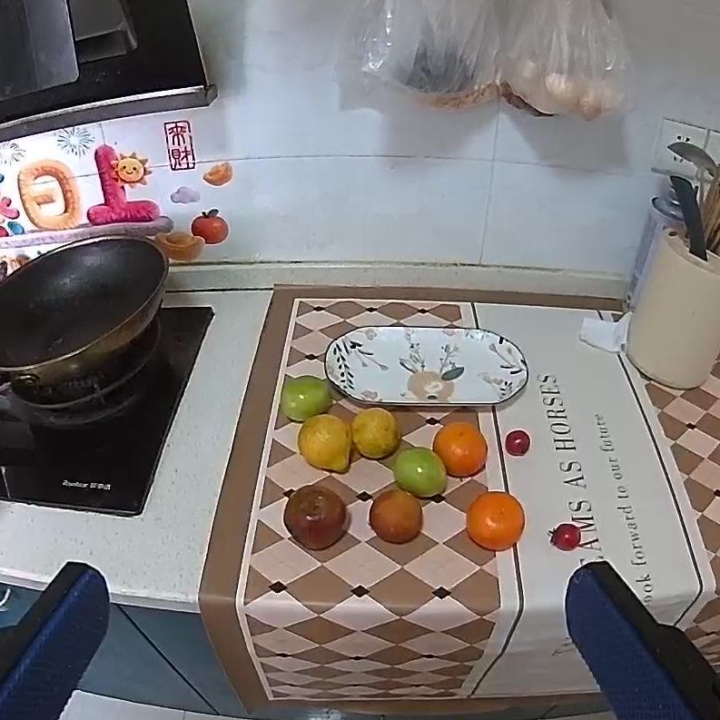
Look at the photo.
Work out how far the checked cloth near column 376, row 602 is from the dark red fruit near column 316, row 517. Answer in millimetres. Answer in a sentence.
The checked cloth near column 376, row 602 and the dark red fruit near column 316, row 517 sit about 106 millimetres from each other.

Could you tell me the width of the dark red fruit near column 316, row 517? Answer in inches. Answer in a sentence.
The breadth of the dark red fruit near column 316, row 517 is about 2.6 inches.

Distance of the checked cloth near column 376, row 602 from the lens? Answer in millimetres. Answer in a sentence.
From where the picture was taken, the checked cloth near column 376, row 602 is about 532 millimetres away.

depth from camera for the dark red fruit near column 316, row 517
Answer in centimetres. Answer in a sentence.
The estimated depth of the dark red fruit near column 316, row 517 from the camera is 55.2 centimetres.

